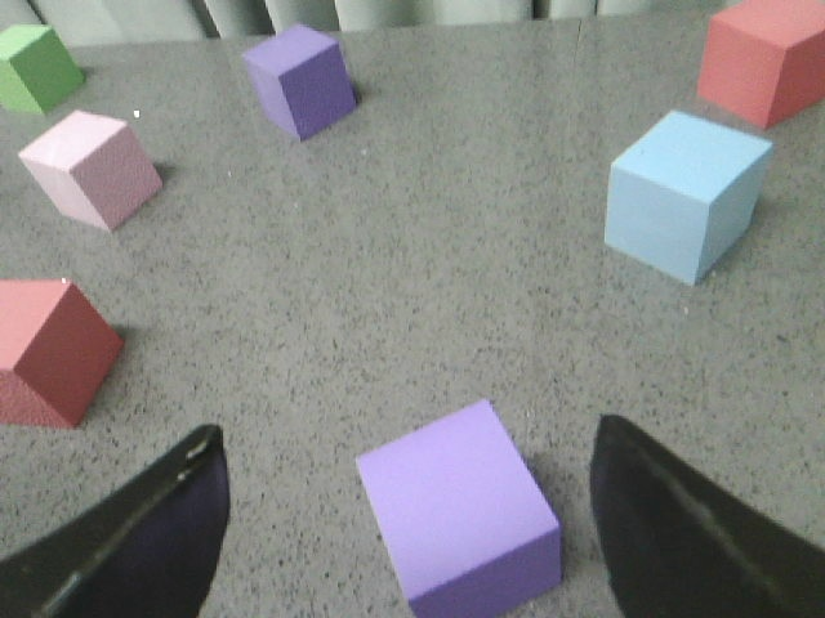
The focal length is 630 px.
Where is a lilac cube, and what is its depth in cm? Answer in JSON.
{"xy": [458, 506], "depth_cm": 23.9}
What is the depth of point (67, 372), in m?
0.36
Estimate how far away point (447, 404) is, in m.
0.34
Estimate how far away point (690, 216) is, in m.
0.33
